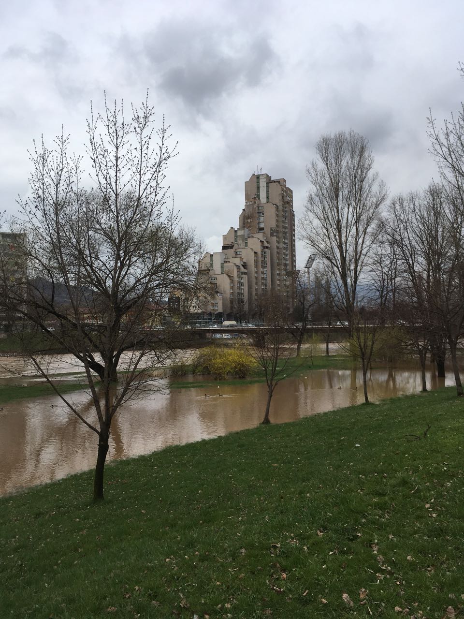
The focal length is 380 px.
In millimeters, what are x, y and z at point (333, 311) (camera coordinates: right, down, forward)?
(8514, 182, 32031)

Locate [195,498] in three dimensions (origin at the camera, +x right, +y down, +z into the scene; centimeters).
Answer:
(-71, 367, 744)

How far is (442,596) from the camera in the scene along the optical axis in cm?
356

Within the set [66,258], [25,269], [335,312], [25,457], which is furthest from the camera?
[335,312]

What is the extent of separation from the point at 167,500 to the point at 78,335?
3778mm

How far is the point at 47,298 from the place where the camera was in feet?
64.3

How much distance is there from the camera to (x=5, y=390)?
2589cm

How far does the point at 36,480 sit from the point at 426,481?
976 cm

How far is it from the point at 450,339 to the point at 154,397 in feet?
53.7

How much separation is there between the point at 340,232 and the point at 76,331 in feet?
75.6

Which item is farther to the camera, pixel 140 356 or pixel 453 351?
pixel 453 351

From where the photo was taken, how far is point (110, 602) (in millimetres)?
4293

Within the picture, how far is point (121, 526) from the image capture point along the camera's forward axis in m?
6.63

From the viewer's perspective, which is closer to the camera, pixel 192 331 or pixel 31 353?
pixel 31 353

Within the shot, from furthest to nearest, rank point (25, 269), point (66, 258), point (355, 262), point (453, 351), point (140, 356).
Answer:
1. point (355, 262)
2. point (25, 269)
3. point (453, 351)
4. point (66, 258)
5. point (140, 356)

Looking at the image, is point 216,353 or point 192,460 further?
point 216,353

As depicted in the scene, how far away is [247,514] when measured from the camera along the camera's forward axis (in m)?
6.13

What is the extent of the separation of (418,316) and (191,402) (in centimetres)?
1249

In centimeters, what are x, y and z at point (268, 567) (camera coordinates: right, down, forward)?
(42, 302, 447)

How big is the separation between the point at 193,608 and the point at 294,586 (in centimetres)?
109

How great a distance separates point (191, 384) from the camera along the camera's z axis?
27703 mm

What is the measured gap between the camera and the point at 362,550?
446 centimetres

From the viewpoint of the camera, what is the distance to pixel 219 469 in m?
9.07
